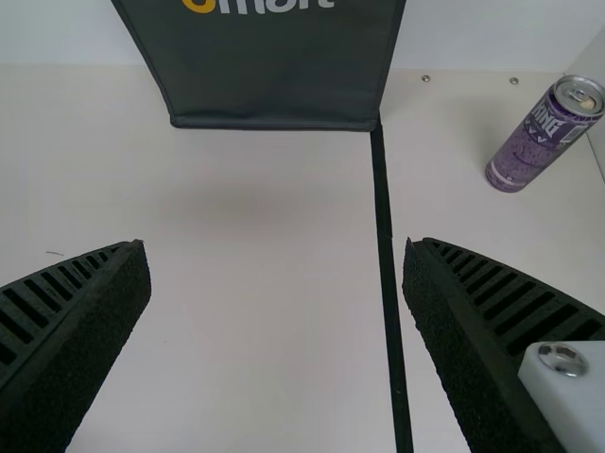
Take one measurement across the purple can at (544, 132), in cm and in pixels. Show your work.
Actual span ≈ 6.0 cm
Edge pixels: (527, 114), (563, 153)
Span in pixels = √((563 − 527)² + (153 − 114)²) = 53 px
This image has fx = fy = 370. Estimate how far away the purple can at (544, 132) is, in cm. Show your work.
Distance from the camera = focal length × actual span / span in pixels = 370 × 6.0 / 53 = 41.9 cm
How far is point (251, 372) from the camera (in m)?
0.40
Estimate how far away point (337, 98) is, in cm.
49.4
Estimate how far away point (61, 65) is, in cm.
59.2
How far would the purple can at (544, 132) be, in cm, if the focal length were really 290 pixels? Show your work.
Distance from the camera = focal length × actual span / span in pixels = 290 × 6.0 / 53 = 32.8 cm
